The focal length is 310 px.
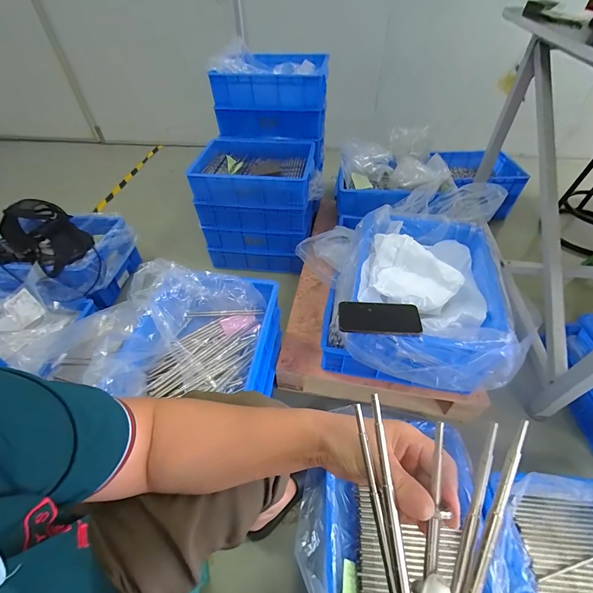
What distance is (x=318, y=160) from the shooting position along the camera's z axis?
1.225 metres

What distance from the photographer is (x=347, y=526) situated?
0.700 m

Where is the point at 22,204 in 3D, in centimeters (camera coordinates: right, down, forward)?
(-91.8, -30.9, 103.9)

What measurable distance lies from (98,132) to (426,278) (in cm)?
250.2

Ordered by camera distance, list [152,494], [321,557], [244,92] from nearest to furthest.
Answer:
[152,494]
[321,557]
[244,92]

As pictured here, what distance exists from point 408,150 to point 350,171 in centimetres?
24.5

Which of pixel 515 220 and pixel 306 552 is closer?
pixel 306 552

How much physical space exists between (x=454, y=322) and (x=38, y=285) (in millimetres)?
1264

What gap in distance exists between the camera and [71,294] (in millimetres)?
1075

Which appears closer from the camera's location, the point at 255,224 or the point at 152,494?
the point at 152,494

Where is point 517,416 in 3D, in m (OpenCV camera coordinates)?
(0.632, 0.343, 0.888)

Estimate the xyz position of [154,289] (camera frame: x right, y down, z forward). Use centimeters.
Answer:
(-36.5, -1.9, 79.6)

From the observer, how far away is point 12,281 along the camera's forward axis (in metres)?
1.111

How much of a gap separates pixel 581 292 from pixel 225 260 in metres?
1.672

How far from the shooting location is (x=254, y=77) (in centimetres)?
102.7

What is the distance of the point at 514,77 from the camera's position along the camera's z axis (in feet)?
3.529

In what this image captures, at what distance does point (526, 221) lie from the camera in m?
1.504

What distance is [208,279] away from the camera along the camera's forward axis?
0.785m

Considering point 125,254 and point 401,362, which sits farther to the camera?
point 125,254

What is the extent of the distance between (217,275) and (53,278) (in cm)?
65.9

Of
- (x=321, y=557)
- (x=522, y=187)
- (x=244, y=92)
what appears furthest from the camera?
(x=522, y=187)

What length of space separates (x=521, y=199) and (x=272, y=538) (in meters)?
1.677

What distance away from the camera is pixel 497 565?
54.9 cm
